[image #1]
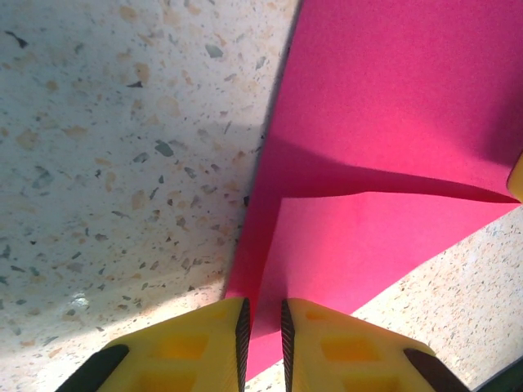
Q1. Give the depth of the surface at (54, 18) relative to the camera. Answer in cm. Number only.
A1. 6.1

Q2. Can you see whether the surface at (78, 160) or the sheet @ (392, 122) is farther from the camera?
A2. sheet @ (392, 122)

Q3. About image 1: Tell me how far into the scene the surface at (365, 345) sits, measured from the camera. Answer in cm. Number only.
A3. 6.6

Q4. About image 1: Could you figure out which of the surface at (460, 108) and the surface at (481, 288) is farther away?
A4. surface at (481, 288)

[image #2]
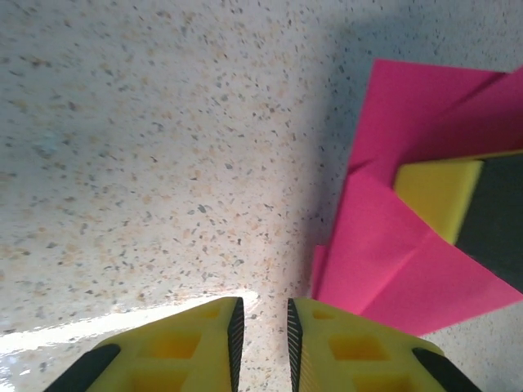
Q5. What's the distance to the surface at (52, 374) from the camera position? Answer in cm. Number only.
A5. 13.9

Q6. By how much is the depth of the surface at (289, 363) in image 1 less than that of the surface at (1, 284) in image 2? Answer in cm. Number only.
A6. 5.0

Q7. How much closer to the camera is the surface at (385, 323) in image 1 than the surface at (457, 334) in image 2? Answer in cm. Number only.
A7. 14.9

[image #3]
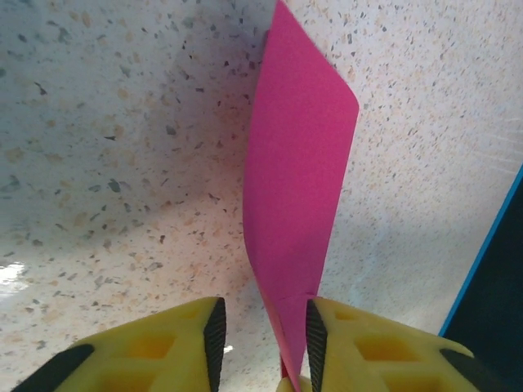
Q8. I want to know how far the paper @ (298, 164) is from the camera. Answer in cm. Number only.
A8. 15.4

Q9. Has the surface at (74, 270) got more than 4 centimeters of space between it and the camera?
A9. Yes

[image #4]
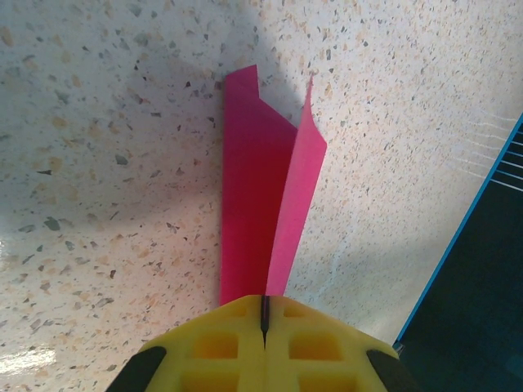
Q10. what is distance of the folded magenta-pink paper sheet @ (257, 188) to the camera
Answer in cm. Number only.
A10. 13.6

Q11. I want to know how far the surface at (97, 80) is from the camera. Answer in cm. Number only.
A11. 8.4

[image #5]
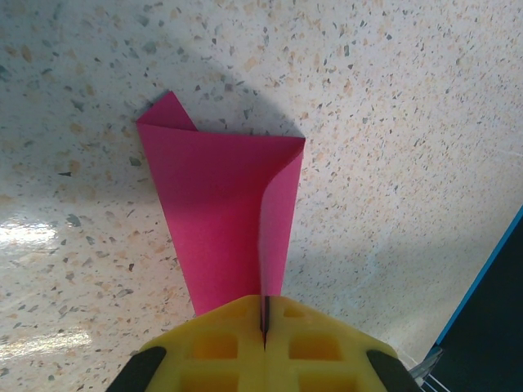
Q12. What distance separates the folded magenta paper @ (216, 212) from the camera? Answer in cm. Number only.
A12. 12.6

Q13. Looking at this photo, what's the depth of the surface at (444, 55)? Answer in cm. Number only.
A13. 18.0

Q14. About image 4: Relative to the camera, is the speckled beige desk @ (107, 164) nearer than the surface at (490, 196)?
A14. Yes

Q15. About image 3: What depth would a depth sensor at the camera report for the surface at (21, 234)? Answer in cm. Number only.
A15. 9.3

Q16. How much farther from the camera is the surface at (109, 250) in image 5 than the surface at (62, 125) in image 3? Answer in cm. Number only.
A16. 2.2

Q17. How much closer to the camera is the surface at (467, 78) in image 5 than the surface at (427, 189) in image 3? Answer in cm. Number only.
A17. 7.2

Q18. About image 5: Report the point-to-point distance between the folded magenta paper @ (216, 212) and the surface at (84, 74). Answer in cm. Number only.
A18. 6.4

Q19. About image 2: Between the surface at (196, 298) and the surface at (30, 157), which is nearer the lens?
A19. surface at (30, 157)

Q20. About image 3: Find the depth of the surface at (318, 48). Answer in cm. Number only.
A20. 14.0

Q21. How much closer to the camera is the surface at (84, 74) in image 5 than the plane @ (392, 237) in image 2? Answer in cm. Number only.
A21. 8.1

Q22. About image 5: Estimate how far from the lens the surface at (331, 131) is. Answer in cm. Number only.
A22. 15.2

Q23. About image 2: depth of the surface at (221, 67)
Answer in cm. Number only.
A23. 16.1

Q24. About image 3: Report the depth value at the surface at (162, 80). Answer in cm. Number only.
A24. 10.3

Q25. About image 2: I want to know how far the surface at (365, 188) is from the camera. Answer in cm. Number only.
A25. 15.9

